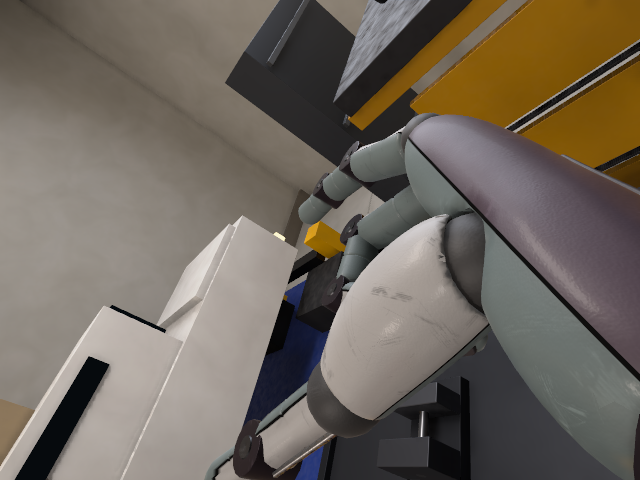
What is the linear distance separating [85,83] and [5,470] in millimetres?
3791

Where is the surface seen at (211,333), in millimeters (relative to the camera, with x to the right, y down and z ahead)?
(-595, 512, 2190)

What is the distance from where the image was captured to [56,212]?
3452 millimetres

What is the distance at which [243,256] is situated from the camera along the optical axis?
2515 mm

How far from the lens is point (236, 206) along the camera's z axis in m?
4.62

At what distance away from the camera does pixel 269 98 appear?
202.1cm

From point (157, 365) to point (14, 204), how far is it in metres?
2.33

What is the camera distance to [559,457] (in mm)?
635

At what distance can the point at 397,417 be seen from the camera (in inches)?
37.45

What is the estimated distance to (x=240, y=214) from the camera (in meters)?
4.61

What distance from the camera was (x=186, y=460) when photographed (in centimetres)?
187.1

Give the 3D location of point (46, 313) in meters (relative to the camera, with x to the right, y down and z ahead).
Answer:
(-2.131, 0.573, 3.114)

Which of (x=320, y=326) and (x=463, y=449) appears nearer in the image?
(x=463, y=449)

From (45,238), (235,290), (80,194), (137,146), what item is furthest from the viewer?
(137,146)

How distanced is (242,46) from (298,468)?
4338 mm

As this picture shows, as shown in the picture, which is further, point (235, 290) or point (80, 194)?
point (80, 194)

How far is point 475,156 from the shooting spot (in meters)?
0.09

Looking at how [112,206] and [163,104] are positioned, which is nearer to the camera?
[112,206]

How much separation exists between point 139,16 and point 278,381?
3.67m

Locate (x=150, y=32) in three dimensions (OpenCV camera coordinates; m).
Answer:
(-1.702, -2.084, 4.013)

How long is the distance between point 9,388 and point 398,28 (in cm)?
340.0

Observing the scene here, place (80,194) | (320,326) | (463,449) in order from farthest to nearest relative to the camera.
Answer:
(80,194), (320,326), (463,449)

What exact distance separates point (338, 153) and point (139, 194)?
2.60 meters
